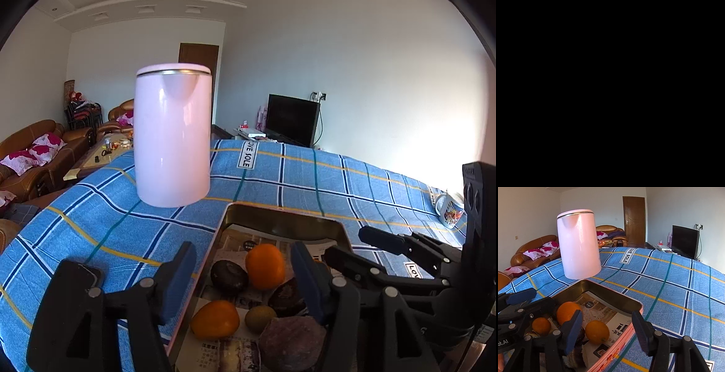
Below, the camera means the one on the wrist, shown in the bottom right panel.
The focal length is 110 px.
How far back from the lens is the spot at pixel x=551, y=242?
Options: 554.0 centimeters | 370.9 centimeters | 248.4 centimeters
248.4 centimeters
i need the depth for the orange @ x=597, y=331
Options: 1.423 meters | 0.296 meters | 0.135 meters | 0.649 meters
0.135 meters
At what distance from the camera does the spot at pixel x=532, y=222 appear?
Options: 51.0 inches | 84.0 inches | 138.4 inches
84.0 inches
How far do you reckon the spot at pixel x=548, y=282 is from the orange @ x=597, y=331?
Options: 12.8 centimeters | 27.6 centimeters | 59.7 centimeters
27.6 centimeters
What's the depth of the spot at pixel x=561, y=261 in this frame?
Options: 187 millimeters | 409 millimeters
409 millimeters
